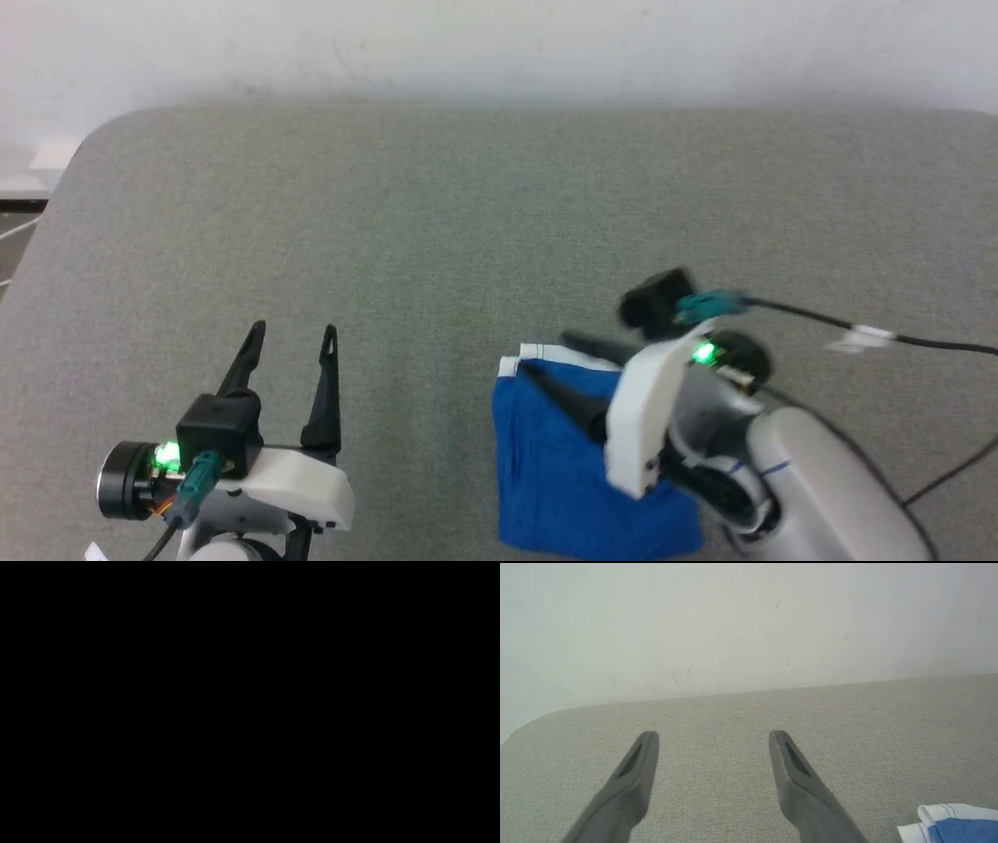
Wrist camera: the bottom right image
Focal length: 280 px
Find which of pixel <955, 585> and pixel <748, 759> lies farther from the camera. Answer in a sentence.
Pixel <955, 585> is the more distant one.

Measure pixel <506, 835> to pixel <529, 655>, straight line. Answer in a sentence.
It's about 46.6 cm.

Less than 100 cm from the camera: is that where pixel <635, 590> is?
Yes

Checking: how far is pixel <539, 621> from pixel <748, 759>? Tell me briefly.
Around 54.4 cm.

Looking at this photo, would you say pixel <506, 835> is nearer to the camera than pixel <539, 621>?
Yes

